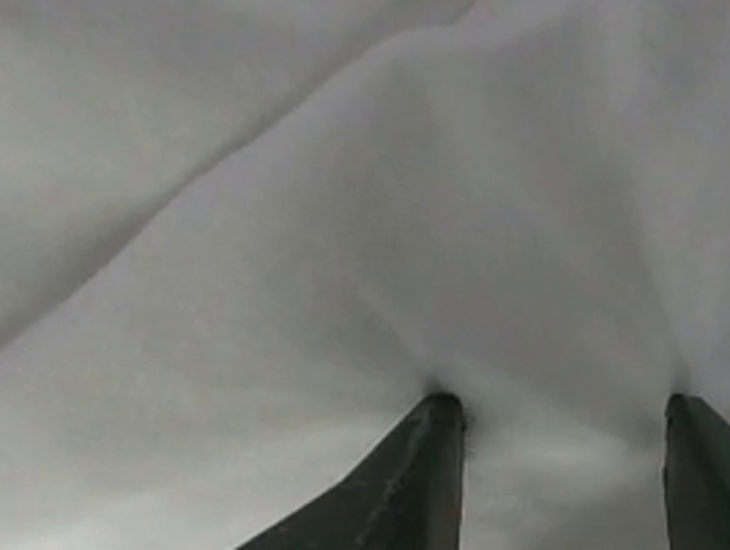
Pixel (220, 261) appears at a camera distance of 138 mm.
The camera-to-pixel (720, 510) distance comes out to 98 mm.
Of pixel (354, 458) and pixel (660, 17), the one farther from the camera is pixel (354, 458).
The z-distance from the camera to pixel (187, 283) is 140 mm.
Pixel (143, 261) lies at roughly 141 mm from the camera.
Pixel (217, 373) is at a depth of 146 mm.
